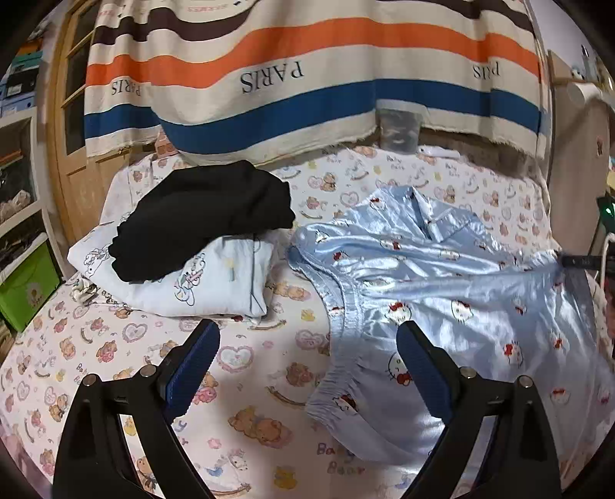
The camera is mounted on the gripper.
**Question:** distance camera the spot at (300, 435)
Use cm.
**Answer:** 14 centimetres.

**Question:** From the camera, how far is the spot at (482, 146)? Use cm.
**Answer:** 46 centimetres.

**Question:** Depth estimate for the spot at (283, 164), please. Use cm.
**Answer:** 42 centimetres.

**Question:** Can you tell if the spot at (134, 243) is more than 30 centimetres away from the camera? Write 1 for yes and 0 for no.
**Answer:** 0

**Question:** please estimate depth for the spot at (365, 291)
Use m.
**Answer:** 0.25 metres.

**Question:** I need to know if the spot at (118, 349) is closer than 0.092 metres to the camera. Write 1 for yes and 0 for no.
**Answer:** 0

